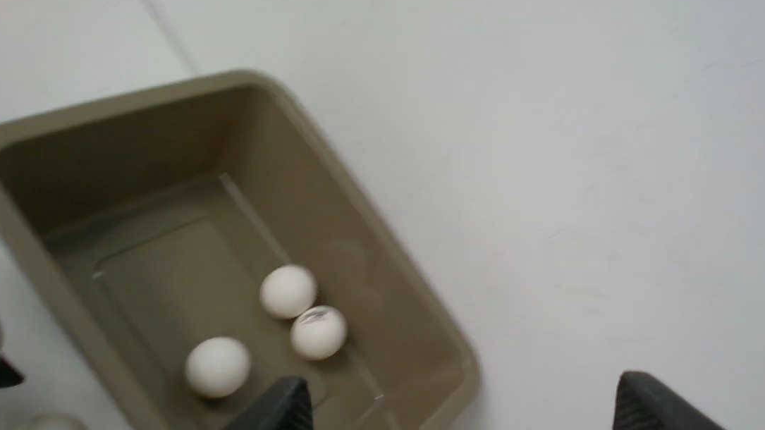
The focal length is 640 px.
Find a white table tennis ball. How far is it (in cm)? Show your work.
Position in the image: (218, 362)
Edge pixels: (197, 346), (239, 387)
Span in pixels = sqrt((239 - 197)^2 + (387 - 346)^2) = 59 px
Real span: about 4.0 cm
Depth = focal length * real span / span in pixels = 640 * 4.0 / 59 = 43.4 cm
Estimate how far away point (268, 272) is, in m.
0.526
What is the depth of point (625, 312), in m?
0.419
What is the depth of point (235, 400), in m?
0.461
